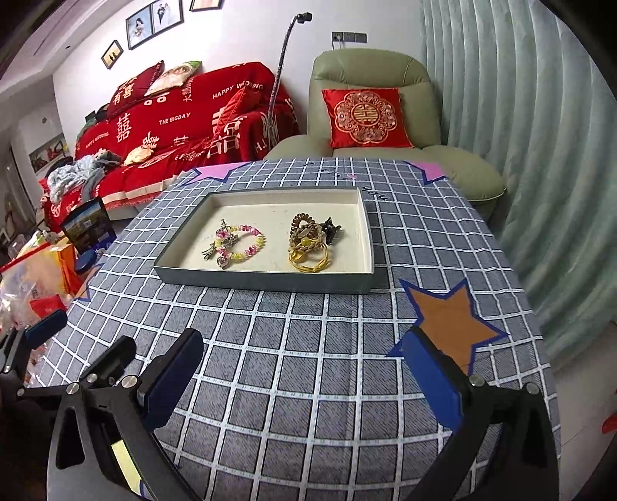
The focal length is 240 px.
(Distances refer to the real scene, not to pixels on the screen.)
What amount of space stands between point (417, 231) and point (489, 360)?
0.750ft

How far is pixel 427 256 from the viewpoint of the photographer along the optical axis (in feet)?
1.008

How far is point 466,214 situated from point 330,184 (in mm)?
291

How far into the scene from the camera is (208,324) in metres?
0.256

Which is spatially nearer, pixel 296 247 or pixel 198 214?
pixel 296 247

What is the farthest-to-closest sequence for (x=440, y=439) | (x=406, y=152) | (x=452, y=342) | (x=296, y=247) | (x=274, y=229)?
(x=406, y=152)
(x=274, y=229)
(x=296, y=247)
(x=452, y=342)
(x=440, y=439)

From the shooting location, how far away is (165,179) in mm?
1100

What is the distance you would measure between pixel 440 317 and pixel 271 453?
0.225 m

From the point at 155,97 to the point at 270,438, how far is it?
2.210m

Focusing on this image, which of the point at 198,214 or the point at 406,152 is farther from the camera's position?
the point at 406,152

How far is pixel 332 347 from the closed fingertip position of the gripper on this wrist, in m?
0.113

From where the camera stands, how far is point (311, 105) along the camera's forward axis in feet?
3.736

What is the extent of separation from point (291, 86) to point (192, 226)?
159.3 cm

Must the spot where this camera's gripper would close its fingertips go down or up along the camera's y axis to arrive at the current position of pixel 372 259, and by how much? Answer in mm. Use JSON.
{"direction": "up", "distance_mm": 41}

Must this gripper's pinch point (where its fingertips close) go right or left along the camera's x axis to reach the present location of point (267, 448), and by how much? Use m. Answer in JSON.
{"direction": "left", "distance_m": 0.031}

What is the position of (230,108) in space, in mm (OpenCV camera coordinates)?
(-379, -823, 1019)

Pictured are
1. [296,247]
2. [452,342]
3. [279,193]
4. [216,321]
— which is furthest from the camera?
[279,193]

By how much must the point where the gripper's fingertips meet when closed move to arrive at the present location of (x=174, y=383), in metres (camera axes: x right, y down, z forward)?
(-0.051, 0.010, -0.054)

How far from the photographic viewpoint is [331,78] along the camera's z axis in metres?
1.051

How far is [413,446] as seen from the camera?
14.3 cm

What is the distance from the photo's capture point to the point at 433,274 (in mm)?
282

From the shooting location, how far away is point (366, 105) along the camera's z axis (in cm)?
95.4

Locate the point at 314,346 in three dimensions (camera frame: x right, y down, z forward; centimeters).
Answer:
(1.2, 8.3, 23.0)

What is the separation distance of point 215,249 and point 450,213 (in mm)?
429

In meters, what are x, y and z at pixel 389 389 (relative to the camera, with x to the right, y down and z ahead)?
(0.081, 0.117, 0.187)

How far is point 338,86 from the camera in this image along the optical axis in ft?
3.423

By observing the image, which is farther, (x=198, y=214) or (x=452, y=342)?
(x=198, y=214)
